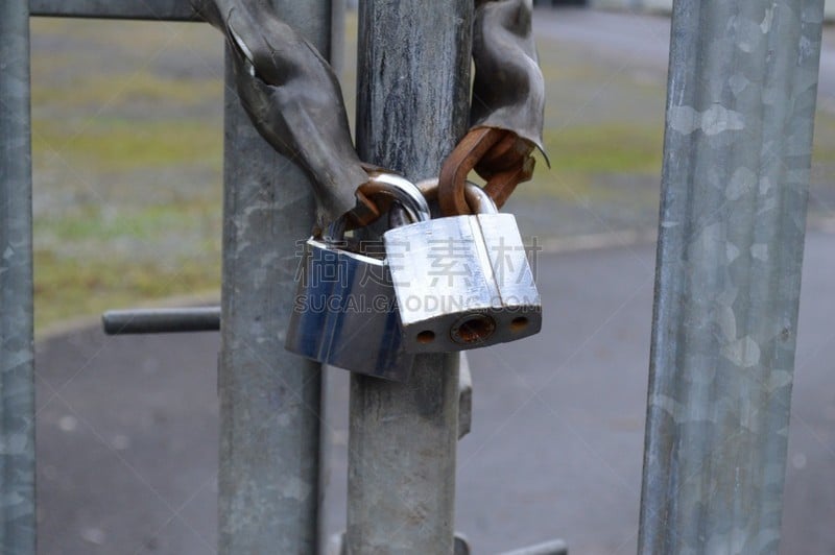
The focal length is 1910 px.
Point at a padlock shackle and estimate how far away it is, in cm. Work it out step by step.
Location: (469, 192)
Endpoints: (415, 184), (498, 209)
Size in the image = √((498 − 415)² + (209 − 184)²) = 87 px
True size ≈ 3.1 cm
Depth = focal length × true size / size in the image = 1910 × 3.1 / 87 = 68.1 cm
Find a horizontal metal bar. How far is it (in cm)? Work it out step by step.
Location: (161, 320)
Endpoints: (101, 322), (219, 318)
Size in the image = √((219 − 101)² + (322 − 318)²) = 118 px
True size ≈ 5.4 cm
Depth = focal length × true size / size in the image = 1910 × 5.4 / 118 = 87.4 cm
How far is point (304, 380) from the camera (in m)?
0.772
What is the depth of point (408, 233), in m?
0.678
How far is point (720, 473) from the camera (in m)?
0.692
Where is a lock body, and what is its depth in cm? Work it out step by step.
Location: (462, 283)
Endpoints: (387, 260), (540, 306)
Size in the image = √((540 − 387)² + (306 − 260)²) = 160 px
True size ≈ 5.5 cm
Depth = focal length × true size / size in the image = 1910 × 5.5 / 160 = 65.7 cm
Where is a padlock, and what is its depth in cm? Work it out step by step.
Location: (352, 296)
Endpoints: (339, 365), (377, 173)
Size in the image = √((377 − 339)² + (365 − 173)²) = 196 px
True size ≈ 7.3 cm
Depth = focal length × true size / size in the image = 1910 × 7.3 / 196 = 71.1 cm
